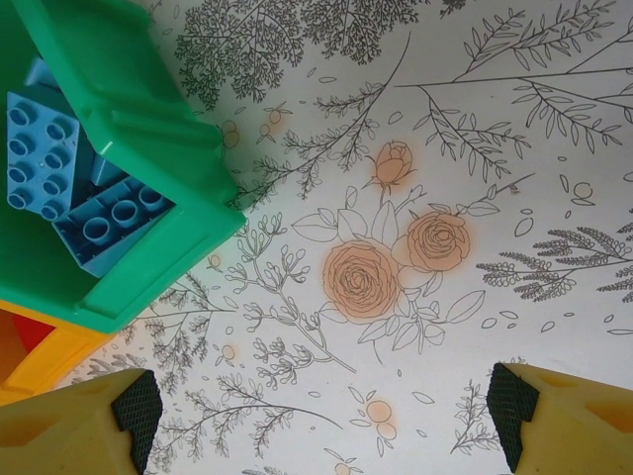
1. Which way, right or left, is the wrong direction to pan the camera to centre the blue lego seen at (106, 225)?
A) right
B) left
A
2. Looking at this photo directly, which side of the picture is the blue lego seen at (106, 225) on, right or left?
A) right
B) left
B
